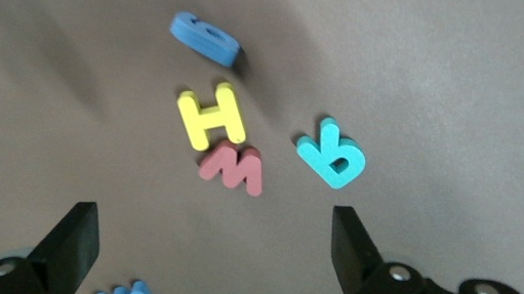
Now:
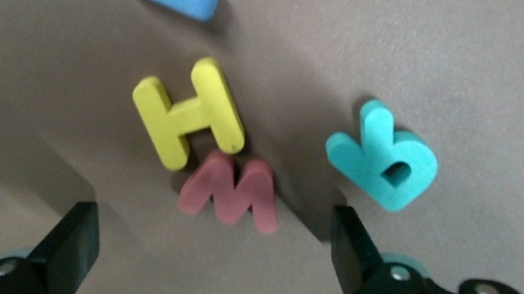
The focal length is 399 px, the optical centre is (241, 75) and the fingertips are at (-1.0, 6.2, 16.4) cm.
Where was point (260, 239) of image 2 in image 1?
[250, 199]
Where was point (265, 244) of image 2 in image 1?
[252, 202]
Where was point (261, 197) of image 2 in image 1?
[253, 172]
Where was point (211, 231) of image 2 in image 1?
[218, 191]
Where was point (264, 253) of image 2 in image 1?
[251, 209]
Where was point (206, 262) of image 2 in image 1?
[212, 212]
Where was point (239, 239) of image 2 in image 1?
[236, 197]
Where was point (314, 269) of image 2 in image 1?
[284, 223]
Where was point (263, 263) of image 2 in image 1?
[250, 216]
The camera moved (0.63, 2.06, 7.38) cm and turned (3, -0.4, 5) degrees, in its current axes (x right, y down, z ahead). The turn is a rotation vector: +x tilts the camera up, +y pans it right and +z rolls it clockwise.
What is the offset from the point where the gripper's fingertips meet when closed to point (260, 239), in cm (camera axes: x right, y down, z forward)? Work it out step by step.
In image 1: (250, 199)
Lens distortion: small
Corrected for the turn = (250, 199) rotated by (-3, 0.4, -5) degrees = (265, 221)
Shift in y = 221 - 239 = -18 px
Pixels from centre = 221 - 75 = 146 px
Depth = (focal length * move down - pixels from centre * move ahead) / shift = (399 * 2.06 - 146 * 7.38) / (-18) = (821.94 - 1077.48) / (-18) = -255.54 / (-18) = 14.2 cm
Right of the camera = (x - centre x) * depth / focal length = (260 - 241) * 14.2 / 399 = 0.7 cm
Down from the camera = (y - centre y) * depth / focal length = (239 - 75) * 14.2 / 399 = 5.8 cm
Offset = (right, down, depth) - fingertips = (0.7, 5.8, 14.2) - (-1.0, 6.2, 16.4) = (1.7, -0.4, -2.2) cm
If I closed now, would that point be between the fingertips? yes
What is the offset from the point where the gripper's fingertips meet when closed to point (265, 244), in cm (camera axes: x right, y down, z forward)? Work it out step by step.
In image 1: (252, 202)
Lens distortion: small
Corrected for the turn = (252, 202) rotated by (-3, 0.4, -5) degrees = (267, 224)
Shift in y = 224 - 244 = -20 px
Pixels from centre = 224 - 75 = 149 px
Depth = (focal length * move down - pixels from centre * move ahead) / shift = (399 * 2.06 - 149 * 7.38) / (-20) = (821.94 - 1099.62) / (-20) = -277.68 / (-20) = 13.9 cm
Right of the camera = (x - centre x) * depth / focal length = (265 - 241) * 13.9 / 399 = 0.8 cm
Down from the camera = (y - centre y) * depth / focal length = (244 - 75) * 13.9 / 399 = 5.9 cm
Offset = (right, down, depth) - fingertips = (0.8, 5.9, 13.9) - (-1.0, 6.2, 16.4) = (1.8, -0.3, -2.5) cm
If I closed now, would that point be between the fingertips? yes
